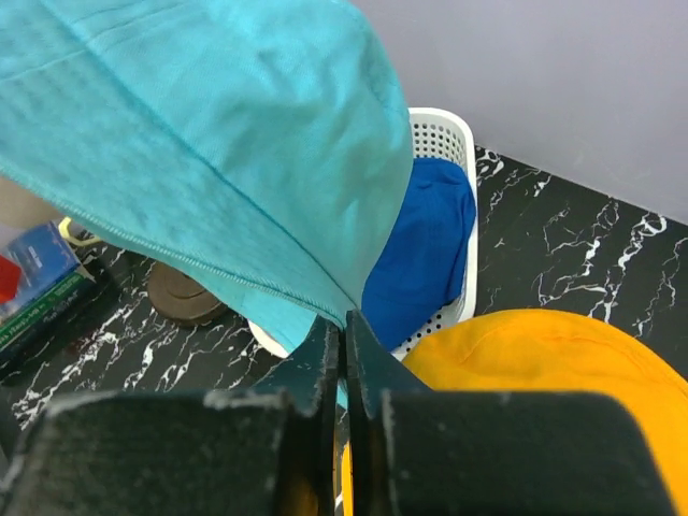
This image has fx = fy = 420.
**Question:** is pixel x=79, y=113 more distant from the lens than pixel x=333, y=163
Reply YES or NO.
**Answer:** NO

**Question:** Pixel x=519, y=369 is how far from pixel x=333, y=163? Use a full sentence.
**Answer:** The distance separating pixel x=333, y=163 and pixel x=519, y=369 is roughly 0.122 m.

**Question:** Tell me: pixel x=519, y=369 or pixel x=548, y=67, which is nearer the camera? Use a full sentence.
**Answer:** The nearer to the camera, of pixel x=519, y=369 and pixel x=548, y=67, is pixel x=519, y=369.

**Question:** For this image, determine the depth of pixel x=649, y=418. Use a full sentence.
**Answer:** Pixel x=649, y=418 lies at roughly 0.165 m from the camera.

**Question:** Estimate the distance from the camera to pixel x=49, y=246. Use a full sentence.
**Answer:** From the viewpoint of this photo, pixel x=49, y=246 is 0.637 m away.

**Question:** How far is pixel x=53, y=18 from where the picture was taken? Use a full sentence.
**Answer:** The distance from the camera to pixel x=53, y=18 comes out to 0.117 m.

